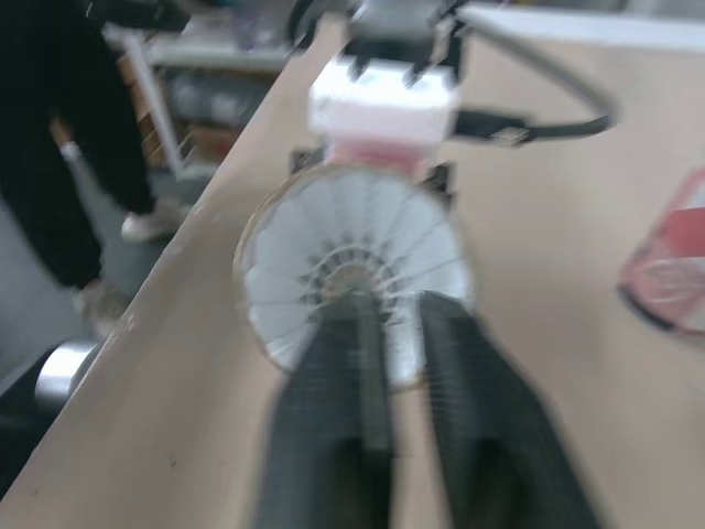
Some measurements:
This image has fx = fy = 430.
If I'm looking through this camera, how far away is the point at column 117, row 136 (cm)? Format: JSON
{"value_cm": 100.1}

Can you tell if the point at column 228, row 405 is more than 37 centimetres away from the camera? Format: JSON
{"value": false}

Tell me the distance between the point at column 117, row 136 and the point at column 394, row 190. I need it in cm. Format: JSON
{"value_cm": 108.5}

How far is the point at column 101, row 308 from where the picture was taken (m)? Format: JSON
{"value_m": 1.016}

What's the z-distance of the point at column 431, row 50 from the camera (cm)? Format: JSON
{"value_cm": 19.1}

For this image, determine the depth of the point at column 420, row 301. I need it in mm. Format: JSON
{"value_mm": 92}

